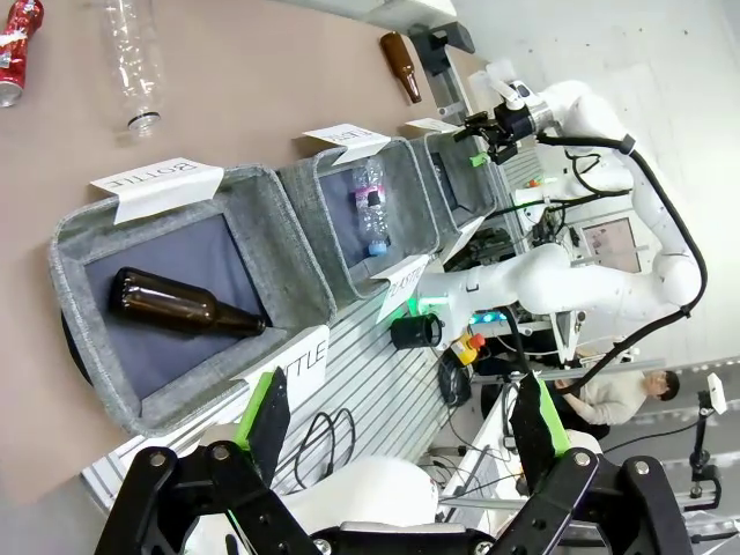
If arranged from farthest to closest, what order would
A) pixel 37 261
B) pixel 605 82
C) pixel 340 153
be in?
1. pixel 605 82
2. pixel 340 153
3. pixel 37 261

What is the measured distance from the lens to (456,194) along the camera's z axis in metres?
1.113

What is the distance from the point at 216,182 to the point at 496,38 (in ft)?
13.637

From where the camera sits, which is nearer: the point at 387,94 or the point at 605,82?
the point at 387,94

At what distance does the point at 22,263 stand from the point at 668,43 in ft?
14.771

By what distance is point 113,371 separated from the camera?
377mm

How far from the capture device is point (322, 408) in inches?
32.48

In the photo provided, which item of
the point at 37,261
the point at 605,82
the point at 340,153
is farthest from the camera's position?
the point at 605,82

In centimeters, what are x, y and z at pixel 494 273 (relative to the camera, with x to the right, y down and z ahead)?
(30.1, -6.6, 105.5)

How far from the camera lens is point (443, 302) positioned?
1.115m

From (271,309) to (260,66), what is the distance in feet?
1.424

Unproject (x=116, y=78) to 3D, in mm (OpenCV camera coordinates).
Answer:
(-345, -290, 418)

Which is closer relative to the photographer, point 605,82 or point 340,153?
point 340,153

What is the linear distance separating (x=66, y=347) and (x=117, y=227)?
147 millimetres

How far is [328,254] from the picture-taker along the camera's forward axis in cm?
59.7

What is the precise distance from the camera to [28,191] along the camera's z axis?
0.329m

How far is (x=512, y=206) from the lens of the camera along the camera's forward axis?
2362 millimetres

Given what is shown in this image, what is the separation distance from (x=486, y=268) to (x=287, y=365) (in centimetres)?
74.2

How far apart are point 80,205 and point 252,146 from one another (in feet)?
0.957

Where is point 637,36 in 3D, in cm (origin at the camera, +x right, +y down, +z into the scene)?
(241.0, -244.1, 278.9)

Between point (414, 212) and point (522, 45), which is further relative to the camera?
point (522, 45)

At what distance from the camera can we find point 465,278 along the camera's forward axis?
110.4 cm

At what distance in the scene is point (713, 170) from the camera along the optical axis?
295.3 centimetres
